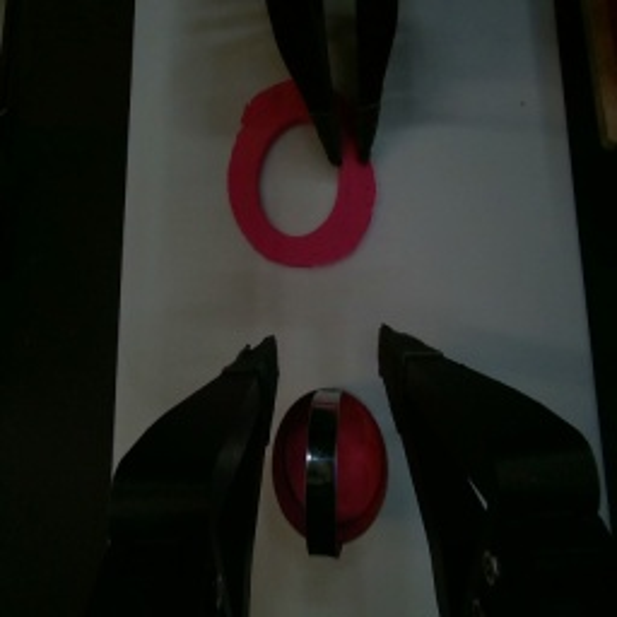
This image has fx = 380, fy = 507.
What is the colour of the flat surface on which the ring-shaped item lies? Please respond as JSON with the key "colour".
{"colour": "white"}
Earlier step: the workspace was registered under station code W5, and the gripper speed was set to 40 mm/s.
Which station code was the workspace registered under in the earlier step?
Station code W5.
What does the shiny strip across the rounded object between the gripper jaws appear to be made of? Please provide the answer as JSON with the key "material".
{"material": "metal"}
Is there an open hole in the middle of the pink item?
Yes, there is.
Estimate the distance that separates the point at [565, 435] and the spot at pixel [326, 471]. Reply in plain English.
Best guess: 6.4 centimetres.
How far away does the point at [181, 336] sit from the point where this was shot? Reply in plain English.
Approximately 21.7 centimetres.
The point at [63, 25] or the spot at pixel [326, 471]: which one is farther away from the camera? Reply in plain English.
I think the point at [63, 25].
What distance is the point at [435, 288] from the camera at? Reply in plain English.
Depth: 20.0 centimetres.
